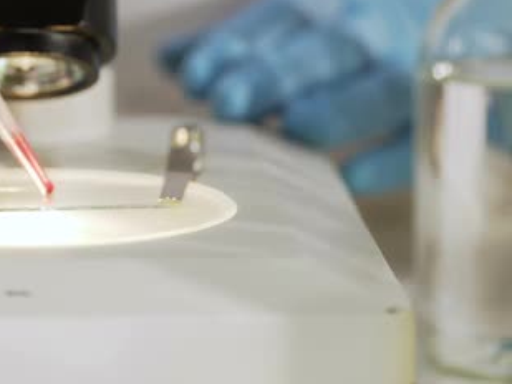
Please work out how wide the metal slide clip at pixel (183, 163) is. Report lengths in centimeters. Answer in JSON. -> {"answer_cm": 0.9}
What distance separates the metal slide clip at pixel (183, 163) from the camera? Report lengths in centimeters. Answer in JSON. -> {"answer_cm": 54.2}
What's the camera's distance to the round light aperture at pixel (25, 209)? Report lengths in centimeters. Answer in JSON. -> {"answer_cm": 50.0}
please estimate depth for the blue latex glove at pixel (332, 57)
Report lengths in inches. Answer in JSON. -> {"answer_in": 25.6}
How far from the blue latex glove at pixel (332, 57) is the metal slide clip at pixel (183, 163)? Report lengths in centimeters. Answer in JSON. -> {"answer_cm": 12.3}
